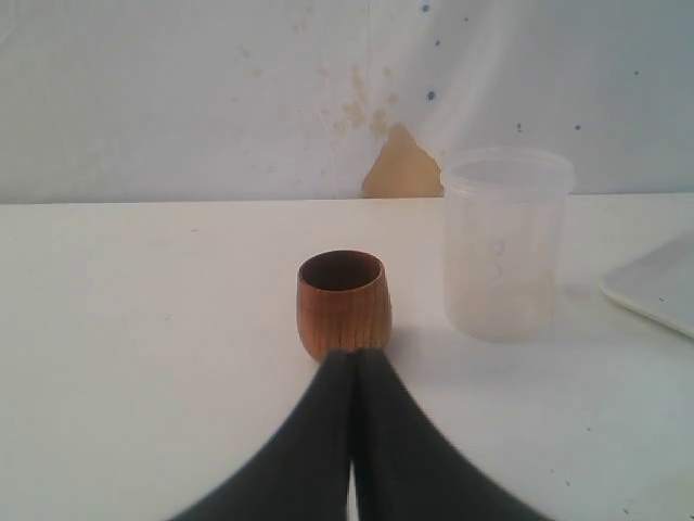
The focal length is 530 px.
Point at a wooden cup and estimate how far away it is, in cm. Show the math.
Location: (342, 302)
Opposite edges: (297, 311), (388, 295)
Span in the image = √((388 − 297)² + (311 − 295)²) = 92 px
True span ≈ 6.8 cm
Depth = focal length × true span / span in the image = 530 × 6.8 / 92 = 39.2 cm
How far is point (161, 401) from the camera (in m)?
0.40
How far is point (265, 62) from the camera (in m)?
0.70
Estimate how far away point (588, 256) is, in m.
0.57
